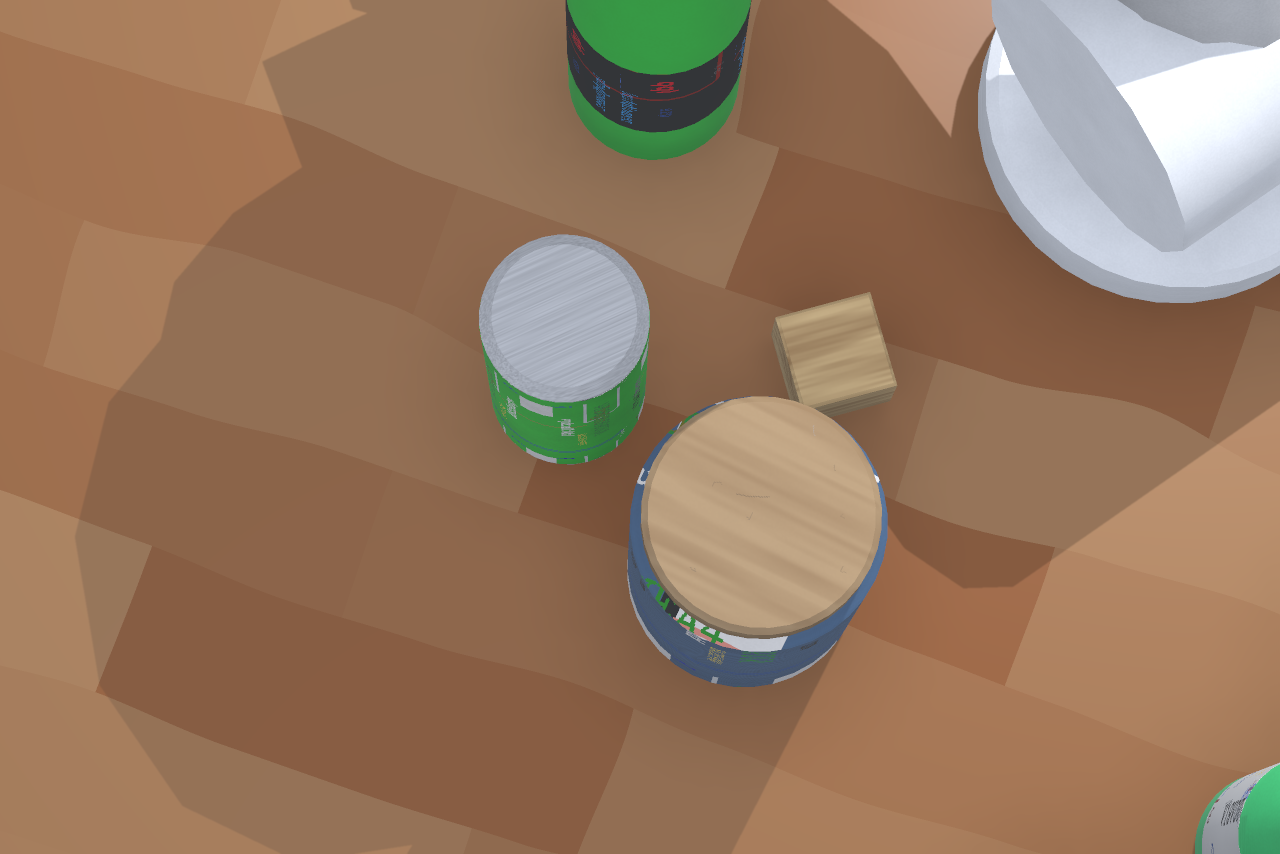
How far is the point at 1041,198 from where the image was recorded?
1.23 metres

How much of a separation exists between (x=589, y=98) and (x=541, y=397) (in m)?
0.14

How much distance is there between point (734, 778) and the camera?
4.031 ft

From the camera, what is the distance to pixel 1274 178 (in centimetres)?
113.2

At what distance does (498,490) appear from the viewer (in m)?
1.24

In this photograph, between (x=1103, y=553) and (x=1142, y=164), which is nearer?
(x=1142, y=164)

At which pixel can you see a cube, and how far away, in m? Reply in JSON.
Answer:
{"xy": [835, 356], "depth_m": 1.219}

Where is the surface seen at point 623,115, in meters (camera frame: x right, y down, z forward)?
(-0.006, -0.104, 1.209)

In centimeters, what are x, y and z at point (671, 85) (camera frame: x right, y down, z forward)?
(1.0, -11.0, 116.4)

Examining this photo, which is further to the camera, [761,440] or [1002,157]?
[1002,157]

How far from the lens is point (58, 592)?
4.057ft

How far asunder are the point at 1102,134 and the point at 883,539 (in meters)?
0.15

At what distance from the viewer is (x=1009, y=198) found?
4.085 feet

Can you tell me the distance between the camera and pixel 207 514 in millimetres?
1241

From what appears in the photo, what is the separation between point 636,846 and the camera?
1.23 m

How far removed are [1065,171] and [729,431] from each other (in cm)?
19.4

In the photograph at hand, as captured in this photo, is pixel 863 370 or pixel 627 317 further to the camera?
pixel 863 370

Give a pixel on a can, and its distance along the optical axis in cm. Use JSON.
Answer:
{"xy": [565, 347], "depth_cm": 111.6}

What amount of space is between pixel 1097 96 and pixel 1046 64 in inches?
1.36
